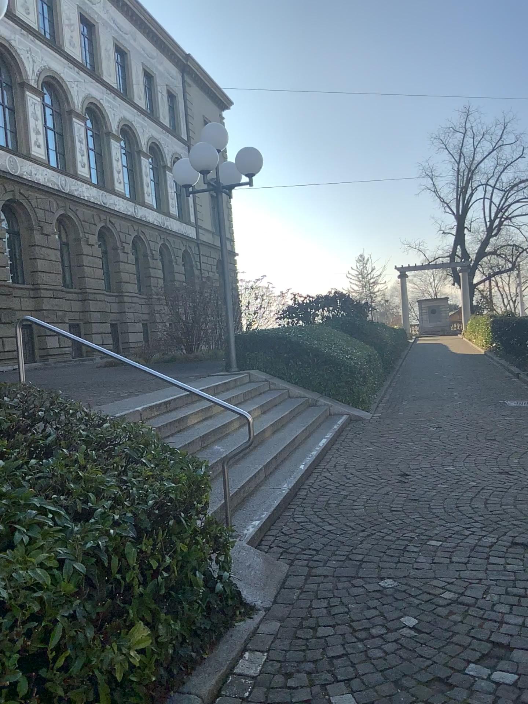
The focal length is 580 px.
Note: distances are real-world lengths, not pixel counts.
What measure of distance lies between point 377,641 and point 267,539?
1.51 m

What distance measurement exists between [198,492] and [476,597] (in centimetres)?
164

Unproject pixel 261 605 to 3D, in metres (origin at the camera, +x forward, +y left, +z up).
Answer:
(3.32, 0.01, -1.48)

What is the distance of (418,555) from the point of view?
3.84 m

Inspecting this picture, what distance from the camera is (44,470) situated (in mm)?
2535

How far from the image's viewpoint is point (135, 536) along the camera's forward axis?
2.56m

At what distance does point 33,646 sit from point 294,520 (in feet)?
9.88

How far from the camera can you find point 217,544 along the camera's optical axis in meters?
3.17

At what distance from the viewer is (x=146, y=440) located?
10.9 feet

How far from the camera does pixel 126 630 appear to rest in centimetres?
230

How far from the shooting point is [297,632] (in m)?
3.02

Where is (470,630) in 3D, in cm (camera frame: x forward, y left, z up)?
(290, -103, -142)

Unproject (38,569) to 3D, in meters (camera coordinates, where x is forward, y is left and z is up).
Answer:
(2.01, 0.77, -0.77)

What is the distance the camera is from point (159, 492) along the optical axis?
9.12 feet

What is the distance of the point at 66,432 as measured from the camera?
9.84 feet
